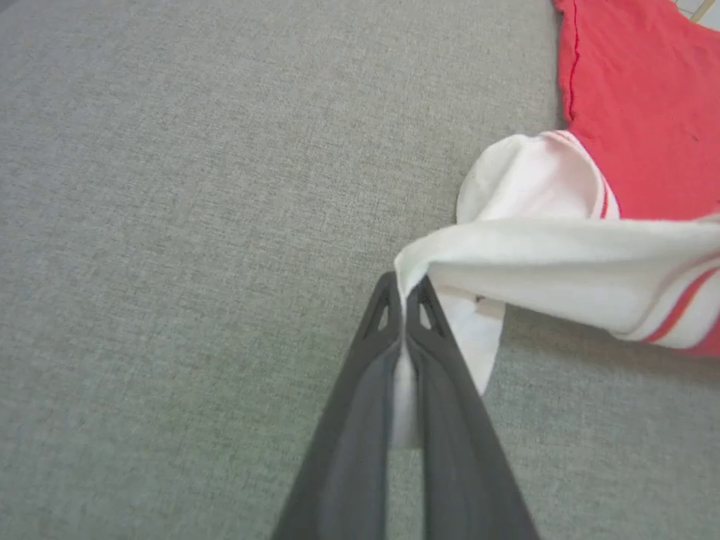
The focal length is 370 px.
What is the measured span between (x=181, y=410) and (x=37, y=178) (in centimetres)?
11.9

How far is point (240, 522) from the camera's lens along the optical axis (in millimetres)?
122

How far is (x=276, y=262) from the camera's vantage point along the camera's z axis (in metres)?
0.15

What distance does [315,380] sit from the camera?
0.14 m

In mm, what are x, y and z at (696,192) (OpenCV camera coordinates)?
(184, -42, 179)

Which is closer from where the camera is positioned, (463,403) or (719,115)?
(463,403)

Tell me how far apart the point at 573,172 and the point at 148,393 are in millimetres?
177

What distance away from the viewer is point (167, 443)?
0.13 m

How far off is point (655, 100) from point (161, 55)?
0.965ft

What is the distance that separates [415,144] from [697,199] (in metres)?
0.16

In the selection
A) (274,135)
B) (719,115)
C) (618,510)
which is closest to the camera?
(618,510)

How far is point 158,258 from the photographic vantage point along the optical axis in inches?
5.79

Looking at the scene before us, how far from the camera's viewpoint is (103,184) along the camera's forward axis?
0.520 ft

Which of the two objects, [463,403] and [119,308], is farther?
[119,308]

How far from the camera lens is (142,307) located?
14.0 cm

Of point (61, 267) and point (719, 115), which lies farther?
point (719, 115)

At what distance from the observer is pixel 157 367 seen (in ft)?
0.44

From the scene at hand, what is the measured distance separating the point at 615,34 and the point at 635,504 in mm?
298

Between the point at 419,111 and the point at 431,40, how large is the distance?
6.5cm

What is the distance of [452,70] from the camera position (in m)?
0.20

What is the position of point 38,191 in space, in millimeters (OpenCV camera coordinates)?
(-134, -33, 156)

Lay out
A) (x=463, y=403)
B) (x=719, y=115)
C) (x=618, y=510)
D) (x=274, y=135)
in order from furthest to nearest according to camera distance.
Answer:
(x=719, y=115), (x=274, y=135), (x=618, y=510), (x=463, y=403)

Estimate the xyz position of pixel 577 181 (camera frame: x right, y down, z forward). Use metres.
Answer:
(0.086, -0.035, 0.136)
